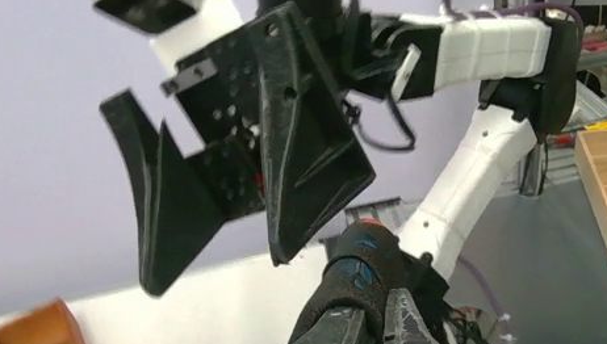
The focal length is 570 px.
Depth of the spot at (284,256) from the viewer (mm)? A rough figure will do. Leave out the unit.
263
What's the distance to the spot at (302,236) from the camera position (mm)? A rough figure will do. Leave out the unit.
276
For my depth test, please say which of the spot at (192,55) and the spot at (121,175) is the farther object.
spot at (121,175)
